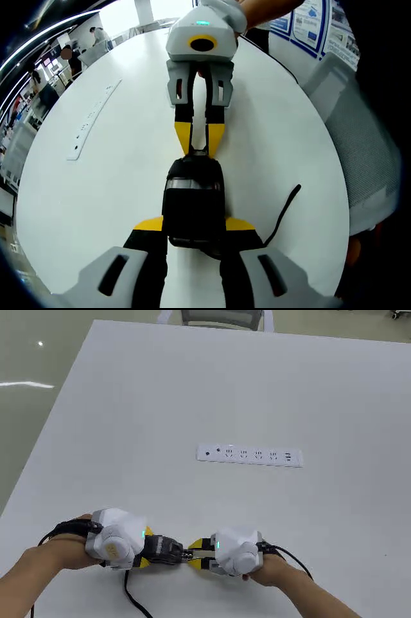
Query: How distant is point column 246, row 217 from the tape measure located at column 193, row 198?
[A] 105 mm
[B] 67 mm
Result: A
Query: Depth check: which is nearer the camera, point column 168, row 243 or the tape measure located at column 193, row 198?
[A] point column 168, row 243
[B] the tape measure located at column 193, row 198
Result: B
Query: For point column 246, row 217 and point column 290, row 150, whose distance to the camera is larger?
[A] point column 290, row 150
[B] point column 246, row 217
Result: A
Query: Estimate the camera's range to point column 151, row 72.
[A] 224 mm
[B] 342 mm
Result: B
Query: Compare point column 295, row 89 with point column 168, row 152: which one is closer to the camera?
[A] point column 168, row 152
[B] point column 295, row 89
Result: A
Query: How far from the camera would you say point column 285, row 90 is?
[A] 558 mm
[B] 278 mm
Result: B
